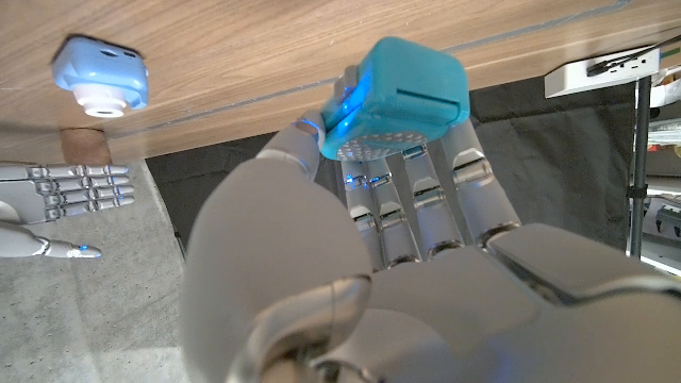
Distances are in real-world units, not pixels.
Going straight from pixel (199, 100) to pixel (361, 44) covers 265 mm.
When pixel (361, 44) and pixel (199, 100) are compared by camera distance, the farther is pixel (199, 100).
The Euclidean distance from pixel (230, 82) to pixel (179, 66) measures 68 mm.
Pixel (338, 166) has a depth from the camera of 756 mm.
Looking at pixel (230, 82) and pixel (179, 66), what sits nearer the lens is pixel (179, 66).
